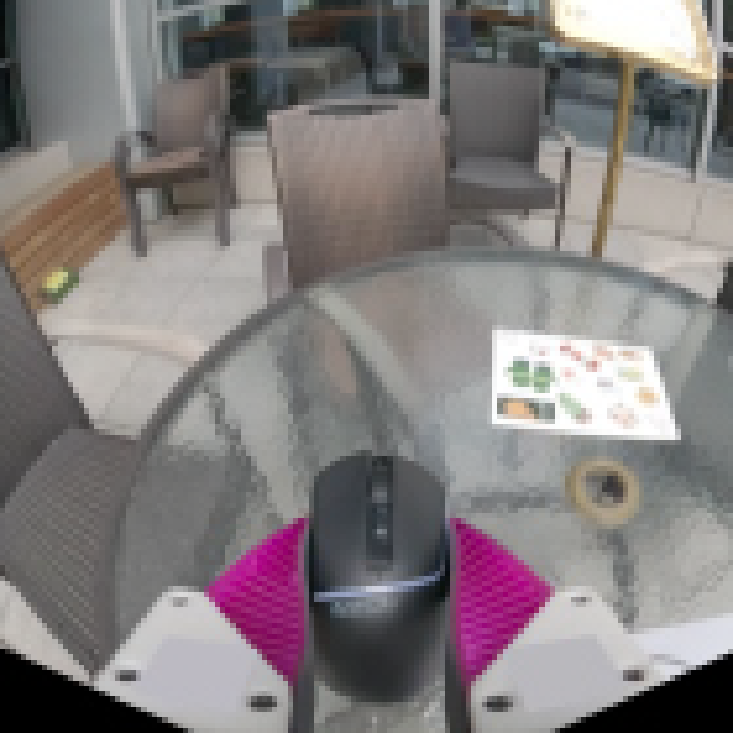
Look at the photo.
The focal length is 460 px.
Q1. What's the additional depth of the point at (185, 321) compared with the point at (238, 379)?
A1. Roughly 1.42 m farther from the camera.

Q2. Estimate how far from the lens the point at (719, 243) is.
A2. About 2.40 m from the camera.

Q3. Please verify whether the lens is less than 1 m from the point at (337, 348).
A3. yes

Q4. How far off is the point at (81, 91) from whoever took this picture?
A4. Roughly 2.15 m.

